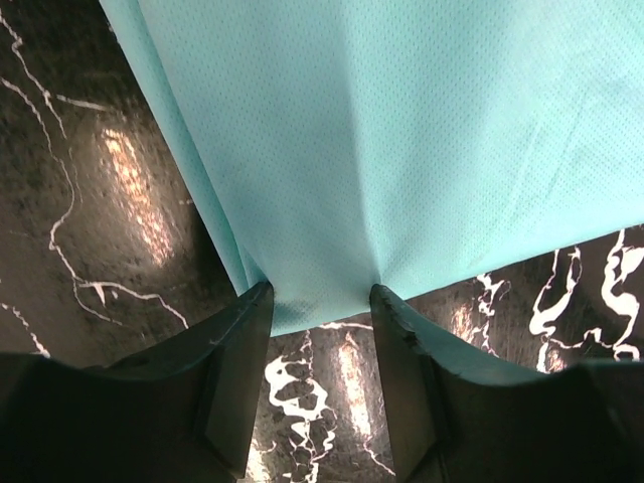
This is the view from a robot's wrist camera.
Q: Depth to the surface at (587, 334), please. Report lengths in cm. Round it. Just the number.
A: 20
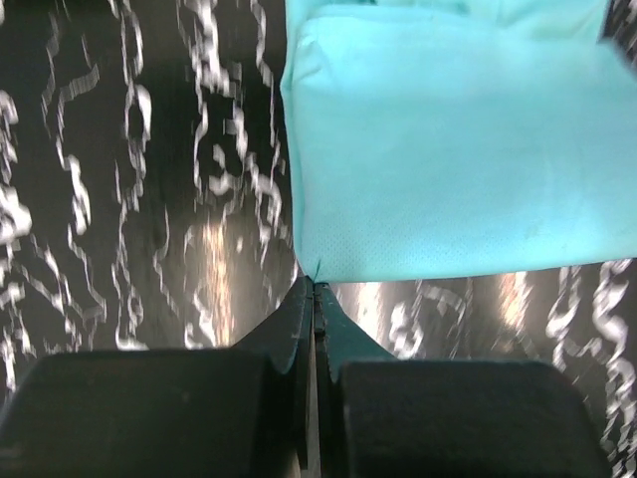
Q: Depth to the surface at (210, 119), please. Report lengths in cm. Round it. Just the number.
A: 29
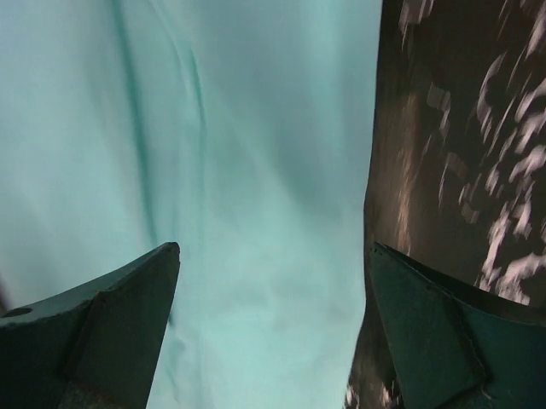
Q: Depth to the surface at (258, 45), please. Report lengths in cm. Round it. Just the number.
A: 16
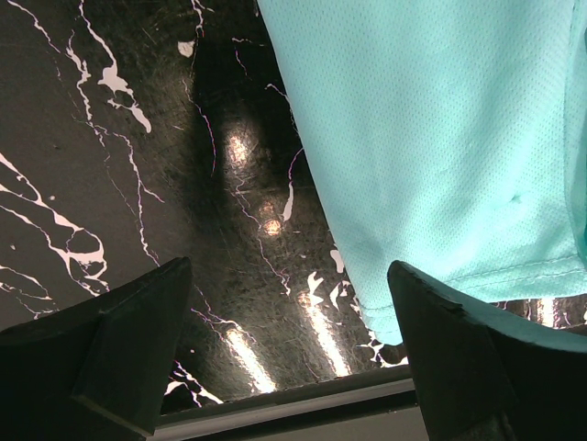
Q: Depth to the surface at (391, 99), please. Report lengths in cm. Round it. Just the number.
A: 13
